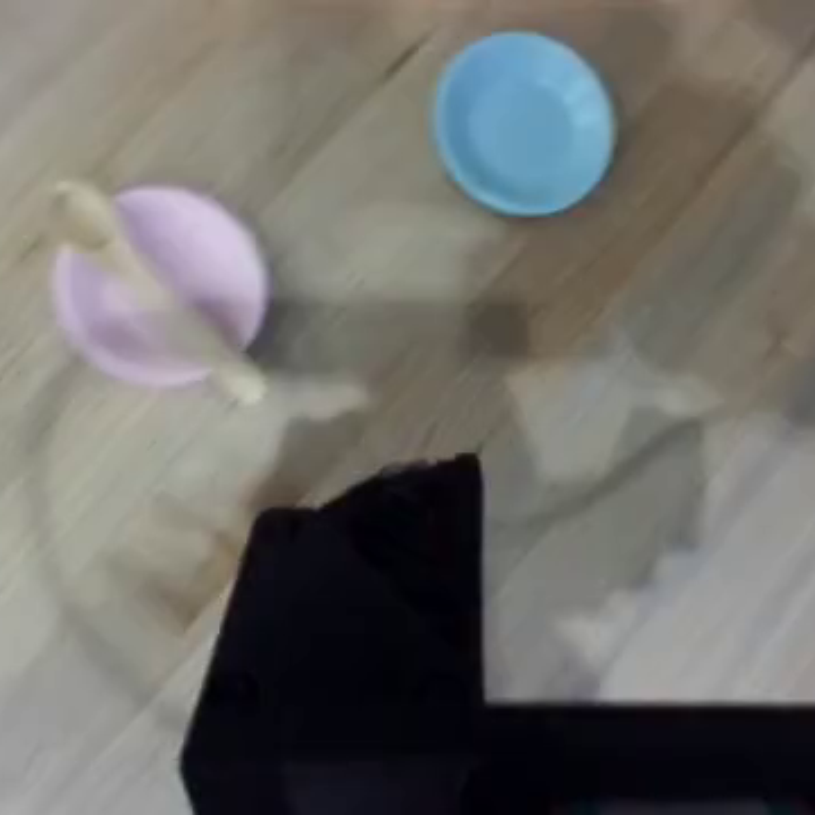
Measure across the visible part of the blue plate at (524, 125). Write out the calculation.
Real span ≈ 8.0 cm
Edge pixels: (433, 123), (614, 123)
Span in pixels = 614 - 433 = 181 px
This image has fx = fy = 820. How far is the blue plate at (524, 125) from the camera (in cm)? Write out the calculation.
Distance from the camera = focal length × real span / span in pixels = 820 × 8.0 / 181 = 36.2 cm
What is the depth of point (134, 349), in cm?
32.4
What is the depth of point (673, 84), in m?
0.380
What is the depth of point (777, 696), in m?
0.390
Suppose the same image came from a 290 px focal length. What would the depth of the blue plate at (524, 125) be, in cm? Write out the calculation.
Distance from the camera = focal length × real span / span in pixels = 290 × 8.0 / 181 = 12.8 cm
